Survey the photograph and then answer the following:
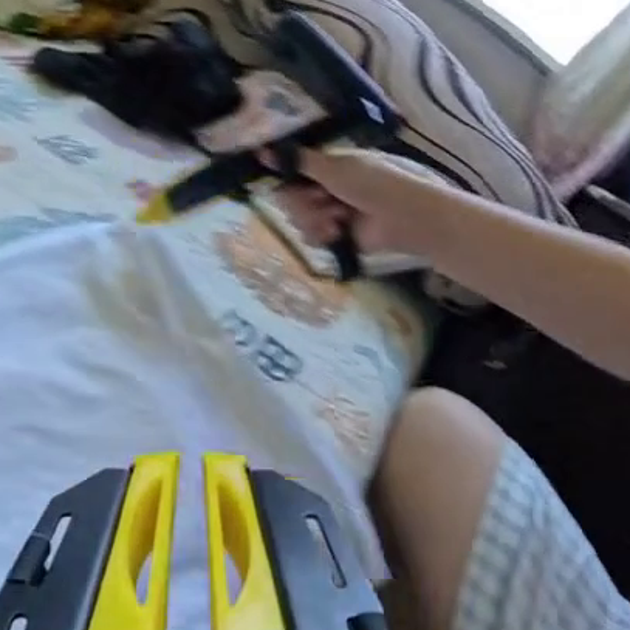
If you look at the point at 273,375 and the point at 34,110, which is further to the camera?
the point at 34,110

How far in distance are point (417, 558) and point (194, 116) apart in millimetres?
664

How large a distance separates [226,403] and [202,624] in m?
0.168

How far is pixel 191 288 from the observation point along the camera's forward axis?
1.316ft

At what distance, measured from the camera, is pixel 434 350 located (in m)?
0.788

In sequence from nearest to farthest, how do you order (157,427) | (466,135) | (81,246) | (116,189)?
(157,427) → (81,246) → (116,189) → (466,135)

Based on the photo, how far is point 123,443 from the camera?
25.1 centimetres

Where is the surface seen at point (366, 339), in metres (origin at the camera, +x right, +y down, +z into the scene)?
(0.061, 0.028, 0.532)

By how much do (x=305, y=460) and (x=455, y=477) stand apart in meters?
0.156

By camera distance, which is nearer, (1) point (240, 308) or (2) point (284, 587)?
(2) point (284, 587)

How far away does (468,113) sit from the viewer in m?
0.699

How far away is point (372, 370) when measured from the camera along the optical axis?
49.3cm

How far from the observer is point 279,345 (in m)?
0.418

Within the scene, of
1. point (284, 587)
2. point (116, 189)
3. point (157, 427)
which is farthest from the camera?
point (116, 189)

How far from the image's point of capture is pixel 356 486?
38.0cm

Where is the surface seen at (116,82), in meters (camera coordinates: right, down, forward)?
(-0.282, -0.393, 0.621)

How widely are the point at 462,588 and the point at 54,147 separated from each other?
2.060ft

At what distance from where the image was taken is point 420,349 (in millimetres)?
669

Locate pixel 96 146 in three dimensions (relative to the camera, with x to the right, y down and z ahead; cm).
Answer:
(-26.0, -23.3, 50.7)

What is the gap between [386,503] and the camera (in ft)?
1.361

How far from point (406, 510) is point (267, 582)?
1.203ft
